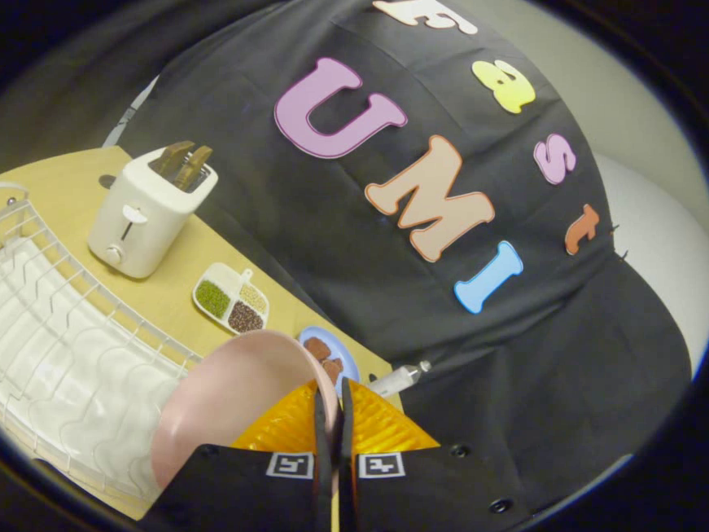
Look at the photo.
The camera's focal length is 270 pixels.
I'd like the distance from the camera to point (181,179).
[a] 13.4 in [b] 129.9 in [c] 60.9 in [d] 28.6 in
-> a
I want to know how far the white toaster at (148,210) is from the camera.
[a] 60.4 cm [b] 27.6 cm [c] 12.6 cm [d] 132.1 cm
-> b
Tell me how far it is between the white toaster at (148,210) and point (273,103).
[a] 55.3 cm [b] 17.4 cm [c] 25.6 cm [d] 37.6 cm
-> a
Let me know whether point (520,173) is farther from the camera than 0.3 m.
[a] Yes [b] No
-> a
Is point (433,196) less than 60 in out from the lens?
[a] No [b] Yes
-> b
